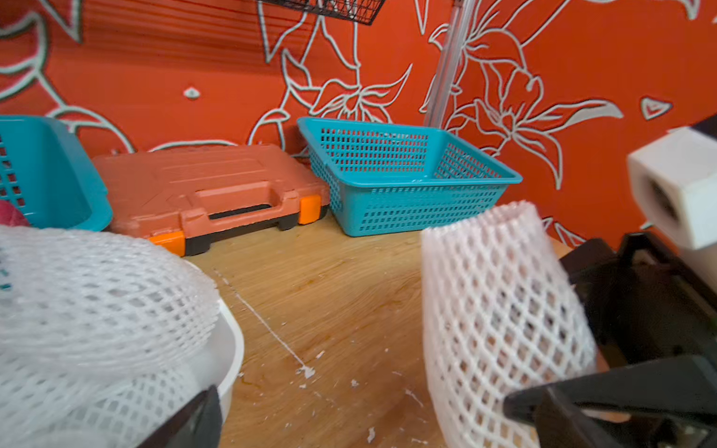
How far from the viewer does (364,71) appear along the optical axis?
0.667 m

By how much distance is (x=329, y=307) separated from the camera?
0.365m

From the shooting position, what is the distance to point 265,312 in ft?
1.132

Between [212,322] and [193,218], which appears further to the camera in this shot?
[193,218]

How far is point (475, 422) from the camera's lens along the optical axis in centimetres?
14.3

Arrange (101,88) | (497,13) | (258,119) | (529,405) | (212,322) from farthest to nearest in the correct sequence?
(497,13)
(258,119)
(101,88)
(212,322)
(529,405)

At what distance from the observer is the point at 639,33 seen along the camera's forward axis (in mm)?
511

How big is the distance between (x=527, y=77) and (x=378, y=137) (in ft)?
1.145

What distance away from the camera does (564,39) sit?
1.967ft

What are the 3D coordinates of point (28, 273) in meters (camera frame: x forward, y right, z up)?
(0.158, -0.152, -0.022)

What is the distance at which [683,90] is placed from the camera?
1.577 ft

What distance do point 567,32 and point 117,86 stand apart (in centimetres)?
76.2

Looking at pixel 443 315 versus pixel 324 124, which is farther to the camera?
pixel 324 124

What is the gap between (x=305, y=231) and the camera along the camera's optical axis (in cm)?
48.1

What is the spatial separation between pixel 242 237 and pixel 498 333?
0.375m

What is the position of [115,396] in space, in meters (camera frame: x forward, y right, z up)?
(0.201, -0.145, -0.097)

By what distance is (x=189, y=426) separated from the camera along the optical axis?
0.084m

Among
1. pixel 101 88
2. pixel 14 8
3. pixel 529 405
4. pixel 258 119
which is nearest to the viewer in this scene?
pixel 529 405

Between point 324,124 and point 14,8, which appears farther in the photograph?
point 324,124

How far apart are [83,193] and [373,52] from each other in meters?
0.553

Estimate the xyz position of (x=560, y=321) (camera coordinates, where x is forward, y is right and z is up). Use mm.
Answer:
(132, 88, -40)

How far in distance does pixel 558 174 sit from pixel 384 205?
0.444m

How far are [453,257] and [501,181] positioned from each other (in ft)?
1.330
